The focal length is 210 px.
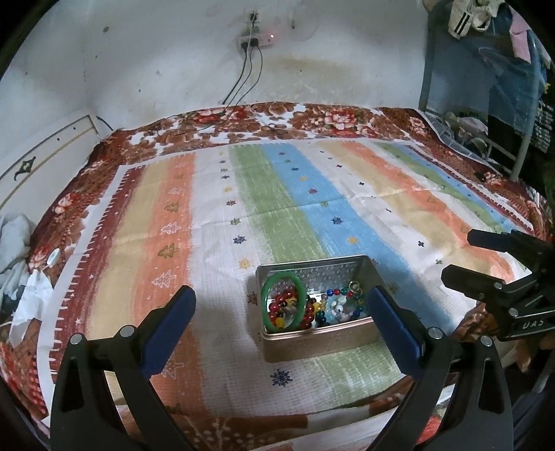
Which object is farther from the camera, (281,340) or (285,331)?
(285,331)

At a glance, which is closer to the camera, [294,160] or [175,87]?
[294,160]

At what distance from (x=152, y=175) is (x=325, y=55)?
1083 millimetres

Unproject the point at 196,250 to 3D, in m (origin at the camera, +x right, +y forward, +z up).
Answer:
(-0.145, 0.344, -0.036)

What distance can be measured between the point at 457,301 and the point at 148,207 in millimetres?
659

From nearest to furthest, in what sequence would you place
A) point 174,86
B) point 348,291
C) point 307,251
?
point 348,291 < point 307,251 < point 174,86

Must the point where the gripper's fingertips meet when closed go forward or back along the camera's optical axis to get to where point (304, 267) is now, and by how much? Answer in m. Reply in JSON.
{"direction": "forward", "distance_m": 0.121}

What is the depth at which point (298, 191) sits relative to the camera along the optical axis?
496mm

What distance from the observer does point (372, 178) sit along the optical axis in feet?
1.85

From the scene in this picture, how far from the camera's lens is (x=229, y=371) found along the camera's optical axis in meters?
0.20

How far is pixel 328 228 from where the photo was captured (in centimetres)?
39.8

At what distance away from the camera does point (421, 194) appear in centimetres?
51.8

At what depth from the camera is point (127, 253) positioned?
0.33m

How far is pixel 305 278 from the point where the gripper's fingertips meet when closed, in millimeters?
138

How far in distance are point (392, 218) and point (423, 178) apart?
0.34m

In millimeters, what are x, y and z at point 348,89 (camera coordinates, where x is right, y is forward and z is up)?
(405, 1040, 839)

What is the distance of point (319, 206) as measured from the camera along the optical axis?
0.45 m

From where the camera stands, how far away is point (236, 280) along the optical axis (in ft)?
0.98

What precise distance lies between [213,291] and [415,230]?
0.41m

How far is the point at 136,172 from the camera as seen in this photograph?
58.7cm

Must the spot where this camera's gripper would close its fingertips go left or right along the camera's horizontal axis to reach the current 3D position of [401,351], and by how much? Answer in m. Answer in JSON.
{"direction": "right", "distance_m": 0.050}

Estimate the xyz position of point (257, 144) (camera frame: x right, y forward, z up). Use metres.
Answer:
(-0.086, 0.729, 0.306)

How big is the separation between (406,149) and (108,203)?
3.931 feet

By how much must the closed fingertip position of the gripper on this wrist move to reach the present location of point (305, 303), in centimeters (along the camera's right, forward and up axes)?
(3.2, 13.2, -6.0)

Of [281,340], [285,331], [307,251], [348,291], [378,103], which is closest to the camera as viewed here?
[281,340]

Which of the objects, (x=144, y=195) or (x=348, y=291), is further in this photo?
(x=144, y=195)

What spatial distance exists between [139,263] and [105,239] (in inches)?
5.74
